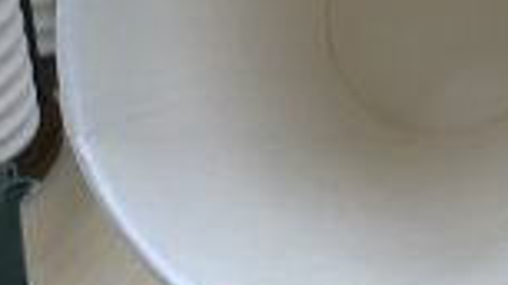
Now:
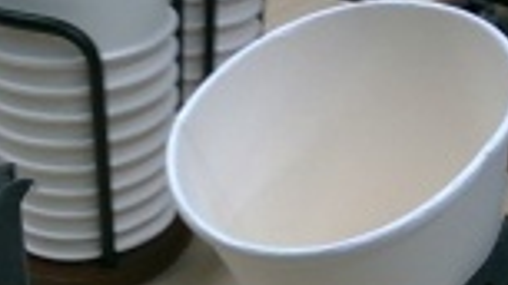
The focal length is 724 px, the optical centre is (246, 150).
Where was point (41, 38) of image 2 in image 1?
out of view
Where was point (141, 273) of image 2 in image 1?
hidden
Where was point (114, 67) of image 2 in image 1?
out of view
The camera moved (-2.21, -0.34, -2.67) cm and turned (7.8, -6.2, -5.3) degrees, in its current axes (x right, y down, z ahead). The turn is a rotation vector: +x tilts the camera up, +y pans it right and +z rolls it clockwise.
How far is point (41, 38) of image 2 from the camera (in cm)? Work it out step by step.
Match in image 1: out of view, so can't triangulate
Depth by eye ≈ 25.8 cm
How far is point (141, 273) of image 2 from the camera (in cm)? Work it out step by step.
Match in image 1: hidden, so can't triangulate
Depth by eye ≈ 31.4 cm
